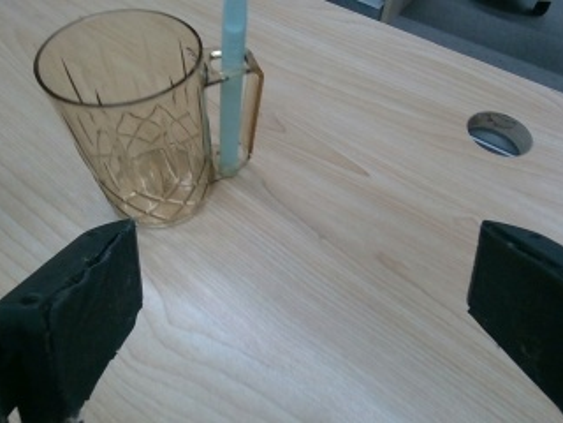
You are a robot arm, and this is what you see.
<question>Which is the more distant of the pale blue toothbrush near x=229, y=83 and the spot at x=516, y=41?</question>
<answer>spot at x=516, y=41</answer>
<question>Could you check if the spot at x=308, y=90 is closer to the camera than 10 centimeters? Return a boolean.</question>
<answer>False</answer>
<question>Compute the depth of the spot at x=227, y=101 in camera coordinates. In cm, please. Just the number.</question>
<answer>20.9</answer>
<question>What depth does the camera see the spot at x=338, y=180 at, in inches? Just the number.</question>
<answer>10.6</answer>
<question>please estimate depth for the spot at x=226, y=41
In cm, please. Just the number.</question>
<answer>19.2</answer>
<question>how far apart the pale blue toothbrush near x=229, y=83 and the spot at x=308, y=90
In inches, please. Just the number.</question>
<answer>5.4</answer>
